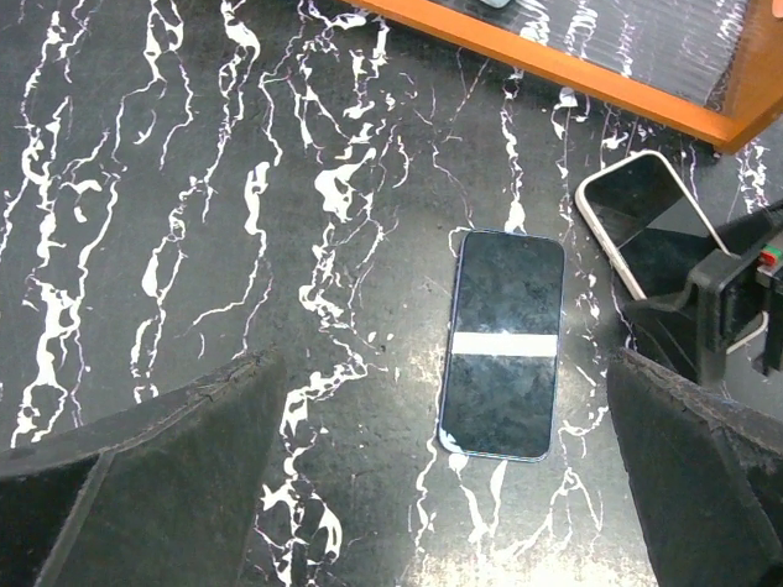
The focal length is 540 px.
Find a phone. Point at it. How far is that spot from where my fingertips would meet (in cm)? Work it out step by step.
Where the fingertips would meet: at (445, 359), depth ~ 14.9 cm
Phone: at (501, 358), depth ~ 34.6 cm
Ahead = object depth - fingertip depth = 34.6 - 14.9 = 19.7 cm
Right of the fingertips ~ 3.3 cm
Down from the fingertips ~ 2.3 cm
Total distance = sqrt(ahead**2 + right**2 + down**2) = sqrt(19.7**2 + 3.3**2 + 2.3**2) = 20.1 cm
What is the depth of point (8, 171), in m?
0.345
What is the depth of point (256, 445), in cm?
12.7
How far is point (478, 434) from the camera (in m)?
0.331
